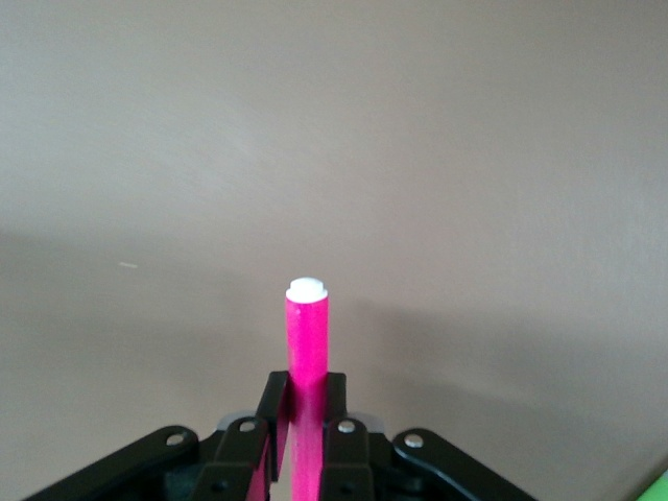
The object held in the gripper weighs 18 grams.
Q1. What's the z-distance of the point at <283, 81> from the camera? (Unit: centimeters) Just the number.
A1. 24.1

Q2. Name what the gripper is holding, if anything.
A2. A pink marker or pen

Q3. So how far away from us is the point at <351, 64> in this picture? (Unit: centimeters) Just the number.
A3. 23.7

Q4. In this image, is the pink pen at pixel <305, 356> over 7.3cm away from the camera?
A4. yes

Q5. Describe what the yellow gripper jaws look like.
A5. The gripper jaws are black, not yellow, with round silvery screws or pins at their joints.

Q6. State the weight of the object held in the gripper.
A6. 18 grams

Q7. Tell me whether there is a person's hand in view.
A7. No, there isn't.

